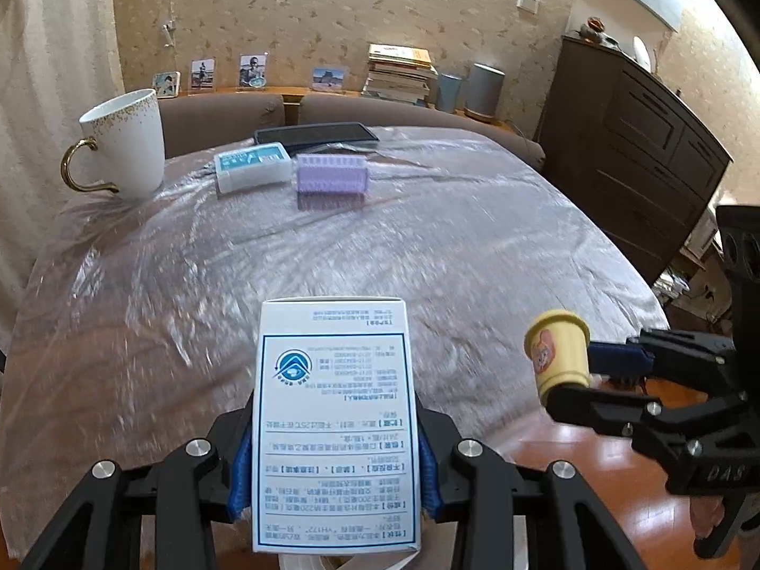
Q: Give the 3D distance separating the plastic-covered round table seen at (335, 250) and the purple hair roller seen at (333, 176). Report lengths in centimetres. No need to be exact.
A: 8
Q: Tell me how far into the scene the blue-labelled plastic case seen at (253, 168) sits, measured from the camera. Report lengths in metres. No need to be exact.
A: 0.30
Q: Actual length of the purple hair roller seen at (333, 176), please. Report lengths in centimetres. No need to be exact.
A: 7
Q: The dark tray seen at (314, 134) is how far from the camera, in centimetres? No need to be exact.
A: 37
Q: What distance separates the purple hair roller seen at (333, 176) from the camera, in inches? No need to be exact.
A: 11
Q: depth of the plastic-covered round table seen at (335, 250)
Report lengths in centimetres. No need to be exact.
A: 26
